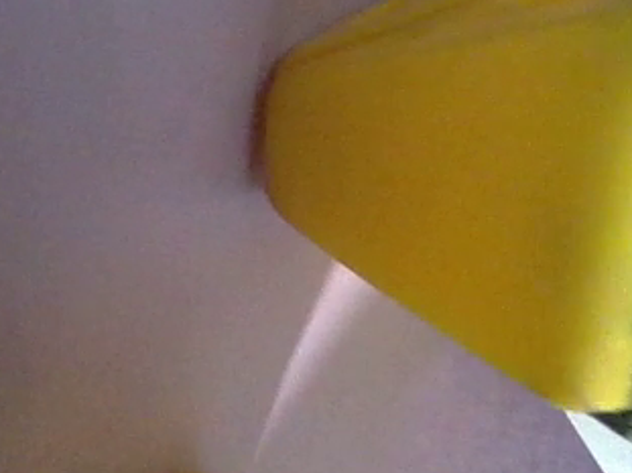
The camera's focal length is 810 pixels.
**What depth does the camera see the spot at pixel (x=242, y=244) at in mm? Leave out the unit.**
93

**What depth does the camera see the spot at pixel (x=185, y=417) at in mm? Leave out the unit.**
90

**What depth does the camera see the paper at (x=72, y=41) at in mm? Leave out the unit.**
73

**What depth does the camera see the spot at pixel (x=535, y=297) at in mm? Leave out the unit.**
66

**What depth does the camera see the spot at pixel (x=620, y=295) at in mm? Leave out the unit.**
64

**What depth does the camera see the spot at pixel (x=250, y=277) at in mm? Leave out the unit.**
95

